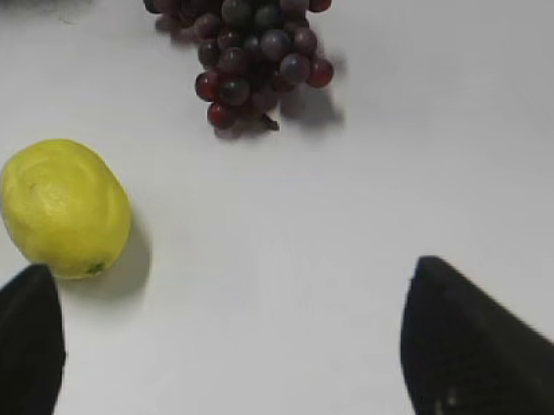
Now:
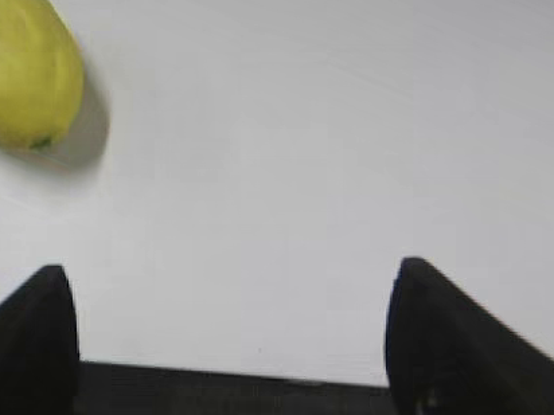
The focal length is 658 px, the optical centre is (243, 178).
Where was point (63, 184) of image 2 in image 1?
[112, 313]
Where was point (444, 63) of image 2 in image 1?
[439, 189]
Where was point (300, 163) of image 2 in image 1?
[322, 280]
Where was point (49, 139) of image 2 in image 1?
[101, 264]
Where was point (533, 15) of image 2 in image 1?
[510, 146]
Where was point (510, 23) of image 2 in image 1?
[491, 153]
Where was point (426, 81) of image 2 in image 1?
[426, 204]
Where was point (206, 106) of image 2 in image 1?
[235, 238]
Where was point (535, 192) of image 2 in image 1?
[541, 292]
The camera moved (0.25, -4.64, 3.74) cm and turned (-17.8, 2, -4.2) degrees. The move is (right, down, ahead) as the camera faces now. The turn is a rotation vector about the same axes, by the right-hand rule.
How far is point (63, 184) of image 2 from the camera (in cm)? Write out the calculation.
Match in image 1: (112, 313)
Lens distortion: small
Without the rotation = (112, 313) rotated by (17.8, -2, 4.2) degrees = (88, 96)
Parallax in y = 96 − 184 = -88 px
Pixels from centre = 96 − 178 = -82 px
Depth = (focal length × move down − pixels from centre × move ahead) ÷ parallax = (658 × (-4.64) − (-82) × 3.74) ÷ (-88) = (-3053.12 − (-306.68)) ÷ (-88) = -2746.44 ÷ (-88) = 31.2 cm
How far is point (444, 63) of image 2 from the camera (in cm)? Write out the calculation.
Match in image 1: (439, 189)
Lens distortion: small
Without the rotation = (439, 189) rotated by (17.8, -2, 4.2) degrees = (428, -6)
Parallax in y = -6 − 63 = -69 px
Pixels from centre = -6 − 178 = -184 px
Depth = (focal length × move down − pixels from centre × move ahead) ÷ parallax = (658 × (-4.64) − (-184) × 3.74) ÷ (-69) = (-3053.12 − (-688.16)) ÷ (-69) = -2364.96 ÷ (-69) = 34.3 cm
